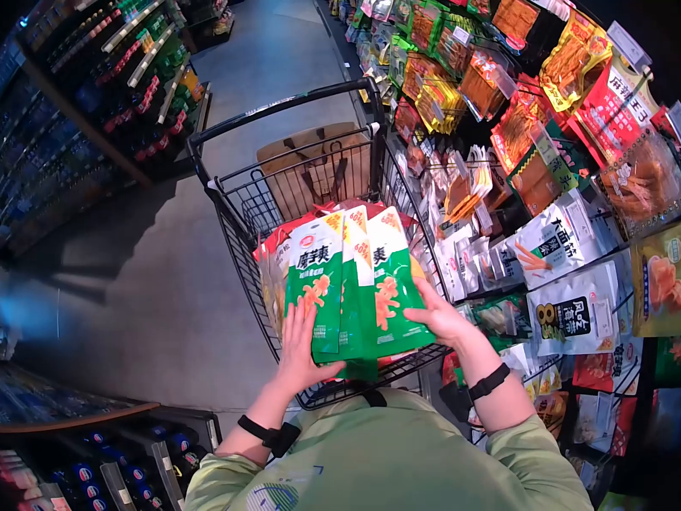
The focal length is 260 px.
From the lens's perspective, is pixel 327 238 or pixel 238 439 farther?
pixel 327 238

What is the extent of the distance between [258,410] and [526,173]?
84.4cm

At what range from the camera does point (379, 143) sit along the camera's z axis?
63.7cm

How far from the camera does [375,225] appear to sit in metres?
0.497

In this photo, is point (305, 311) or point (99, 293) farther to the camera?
point (99, 293)

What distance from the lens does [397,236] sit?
467 millimetres

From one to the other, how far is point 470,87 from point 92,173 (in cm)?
277.7

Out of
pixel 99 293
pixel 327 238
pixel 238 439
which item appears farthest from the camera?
pixel 99 293

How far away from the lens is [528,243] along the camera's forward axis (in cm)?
49.6

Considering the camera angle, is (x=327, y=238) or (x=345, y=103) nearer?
(x=327, y=238)

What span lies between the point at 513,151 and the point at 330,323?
0.748 meters

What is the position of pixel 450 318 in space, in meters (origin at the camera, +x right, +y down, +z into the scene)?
(0.171, 0.097, 0.371)

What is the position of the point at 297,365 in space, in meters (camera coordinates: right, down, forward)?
(-0.069, 0.181, 0.399)

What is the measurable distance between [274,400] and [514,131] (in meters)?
0.931

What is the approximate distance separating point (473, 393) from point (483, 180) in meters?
0.668

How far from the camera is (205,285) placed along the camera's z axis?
1596 mm

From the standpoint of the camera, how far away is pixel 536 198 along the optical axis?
22.60 inches

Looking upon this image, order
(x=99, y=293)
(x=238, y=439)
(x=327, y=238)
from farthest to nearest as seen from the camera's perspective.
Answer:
(x=99, y=293) → (x=327, y=238) → (x=238, y=439)

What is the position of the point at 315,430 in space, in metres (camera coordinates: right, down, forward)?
(-0.040, 0.290, 0.363)

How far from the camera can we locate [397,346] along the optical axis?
1.380 feet

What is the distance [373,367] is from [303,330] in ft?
0.458

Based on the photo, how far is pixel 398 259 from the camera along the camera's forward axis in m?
0.450

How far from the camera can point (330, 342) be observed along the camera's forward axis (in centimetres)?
41.0
